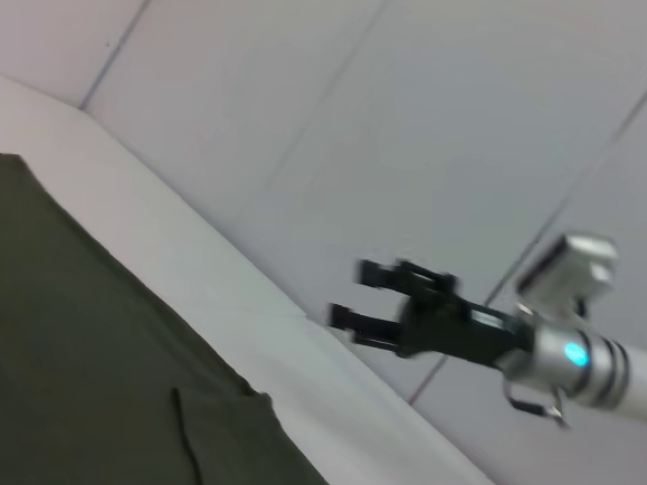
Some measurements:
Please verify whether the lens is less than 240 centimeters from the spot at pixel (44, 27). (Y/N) Y
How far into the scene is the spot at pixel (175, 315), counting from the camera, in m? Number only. 0.621
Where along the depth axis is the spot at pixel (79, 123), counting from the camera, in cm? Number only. 110.2
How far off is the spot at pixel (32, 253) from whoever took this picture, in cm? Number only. 55.8
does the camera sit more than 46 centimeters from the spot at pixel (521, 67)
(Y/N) Y
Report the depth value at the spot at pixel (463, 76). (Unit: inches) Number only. 36.1
